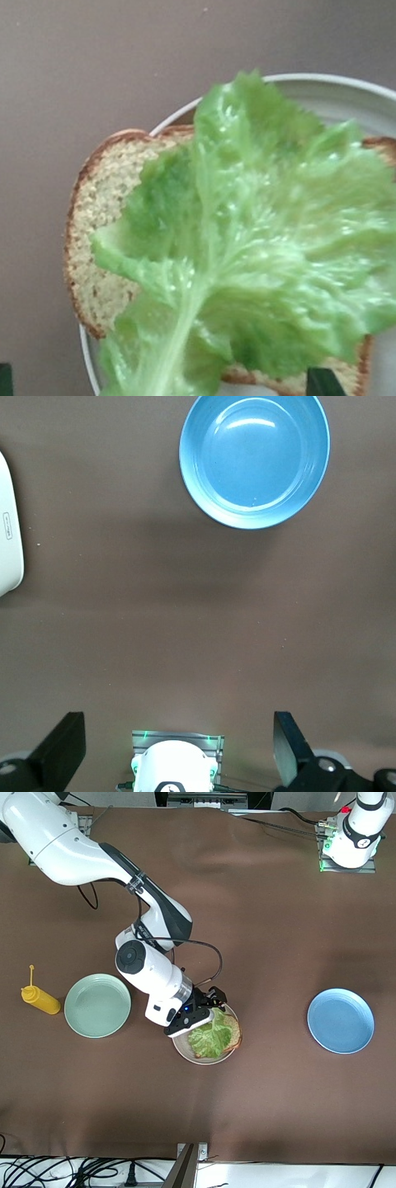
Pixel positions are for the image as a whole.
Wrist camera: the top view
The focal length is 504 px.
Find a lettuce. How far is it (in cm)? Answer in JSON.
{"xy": [285, 234], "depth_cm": 19.4}
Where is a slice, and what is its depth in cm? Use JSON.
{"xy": [93, 194], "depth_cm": 22.8}
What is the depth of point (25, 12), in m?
0.324
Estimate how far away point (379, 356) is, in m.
0.213
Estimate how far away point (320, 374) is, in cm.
14.0
